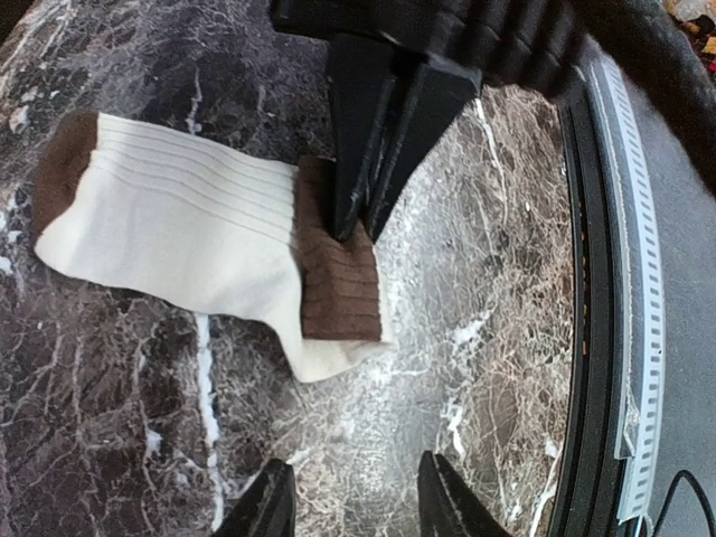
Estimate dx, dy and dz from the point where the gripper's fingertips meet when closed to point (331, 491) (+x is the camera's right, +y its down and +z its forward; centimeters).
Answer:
(-1.0, 4.1, 5.5)

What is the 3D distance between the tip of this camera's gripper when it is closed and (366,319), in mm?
61

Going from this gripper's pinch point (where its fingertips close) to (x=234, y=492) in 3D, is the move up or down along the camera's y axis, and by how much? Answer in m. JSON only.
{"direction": "down", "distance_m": 0.037}

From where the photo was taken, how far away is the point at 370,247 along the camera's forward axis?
152mm

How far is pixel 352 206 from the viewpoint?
14.3cm

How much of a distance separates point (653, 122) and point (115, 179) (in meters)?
0.49

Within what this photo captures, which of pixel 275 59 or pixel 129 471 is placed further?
pixel 275 59

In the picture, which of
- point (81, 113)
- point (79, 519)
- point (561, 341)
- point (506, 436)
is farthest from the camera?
point (561, 341)

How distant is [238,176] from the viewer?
0.16 meters

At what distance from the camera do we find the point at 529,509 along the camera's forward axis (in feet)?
0.57

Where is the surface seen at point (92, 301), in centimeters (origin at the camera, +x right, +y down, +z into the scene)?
(-10.5, 1.3, 13.3)

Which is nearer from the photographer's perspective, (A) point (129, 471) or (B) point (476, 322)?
(A) point (129, 471)

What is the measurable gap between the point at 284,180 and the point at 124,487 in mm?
149

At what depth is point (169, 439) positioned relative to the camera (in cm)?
13.2

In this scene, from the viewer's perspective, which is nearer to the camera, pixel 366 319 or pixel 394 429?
pixel 366 319

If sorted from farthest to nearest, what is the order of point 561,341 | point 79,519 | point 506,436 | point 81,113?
point 561,341
point 506,436
point 81,113
point 79,519

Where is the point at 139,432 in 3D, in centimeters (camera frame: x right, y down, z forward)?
(-8.4, 6.5, 12.9)

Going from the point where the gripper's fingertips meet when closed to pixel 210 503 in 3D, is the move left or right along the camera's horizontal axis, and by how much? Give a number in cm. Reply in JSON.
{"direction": "left", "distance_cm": 5.9}

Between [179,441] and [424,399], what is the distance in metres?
0.11

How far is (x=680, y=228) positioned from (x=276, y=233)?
38.5 centimetres

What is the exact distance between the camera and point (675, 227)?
0.28 meters

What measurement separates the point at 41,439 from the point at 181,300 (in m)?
0.09

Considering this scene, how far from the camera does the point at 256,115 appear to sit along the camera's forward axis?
172mm

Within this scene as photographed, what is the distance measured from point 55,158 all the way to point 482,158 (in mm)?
222

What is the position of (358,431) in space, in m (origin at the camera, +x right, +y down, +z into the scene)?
(0.004, 0.070, 0.157)

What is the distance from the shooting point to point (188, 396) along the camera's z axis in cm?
13.8

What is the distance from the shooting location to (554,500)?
0.591ft
